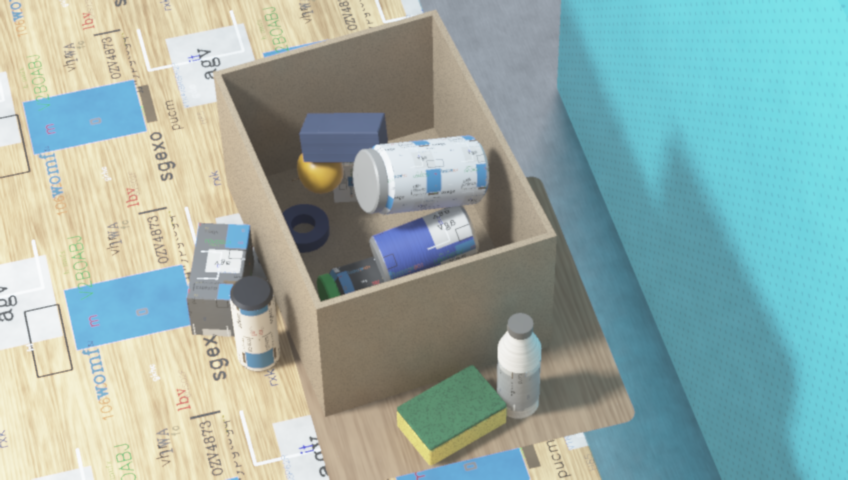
Checking: how far is the can located at (255,323) from my camera right now (metres)? Round it. Format: JSON
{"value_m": 2.8}
Depth to the roll of tape located at (311,218), please. Use metres. Round it. Format: JSON
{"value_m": 3.0}
i wonder if the can located at (255,323) is wider than 0.08 m
Format: JSON
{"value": false}
